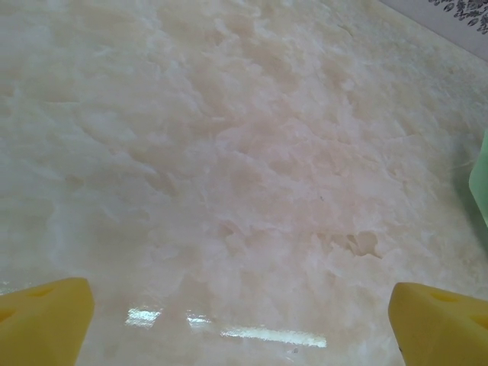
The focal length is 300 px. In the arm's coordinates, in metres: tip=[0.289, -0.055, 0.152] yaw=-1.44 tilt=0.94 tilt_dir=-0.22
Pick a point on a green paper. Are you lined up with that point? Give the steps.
Green paper: pixel (478, 178)
Where the gripper would land, going straight down: (154, 305)
Offset right in the picture ≈ 0.371 m
Offset up in the picture ≈ 0.153 m
Picture right, in the arm's axes = (cos(yaw), sin(yaw)) = (cos(-1.44), sin(-1.44)) = (0.130, -0.991)
Picture up, in the arm's axes = (-sin(yaw), cos(yaw)) = (0.991, 0.130)
Move = offset right · picture right + offset up · picture up = 0.371 · (0.130, -0.991) + 0.153 · (0.991, 0.130) = (0.200, -0.348) m
Target = tip + move = (0.289, -0.055) + (0.200, -0.348) = (0.489, -0.403) m
Distance to move = √(0.200² + (-0.348)²) = 0.401 m
Lined up (within 0.02 m)? 0.401 ≥ 0.02, so no
